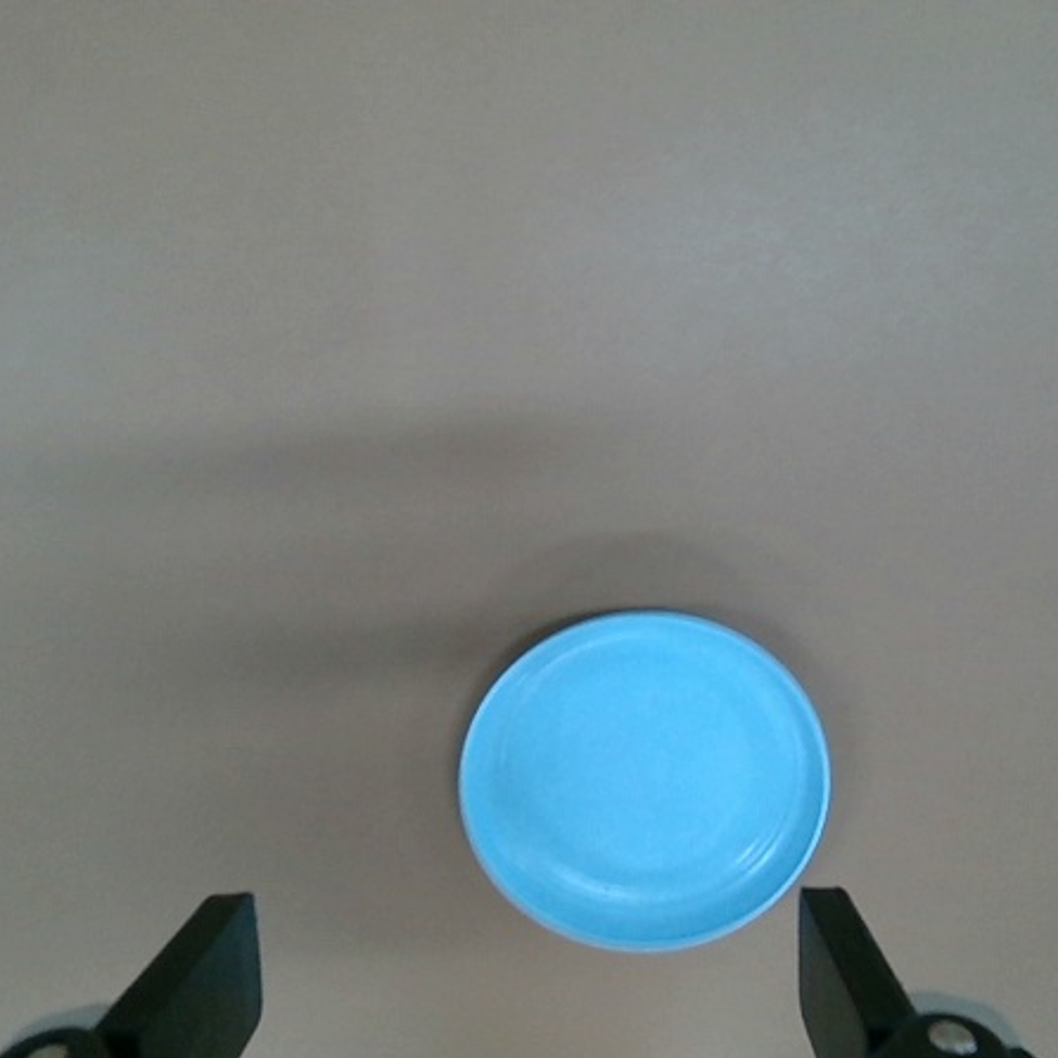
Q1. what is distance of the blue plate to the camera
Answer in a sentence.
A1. That's 511 mm.

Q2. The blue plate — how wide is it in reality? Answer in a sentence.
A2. It's about 197 mm across.

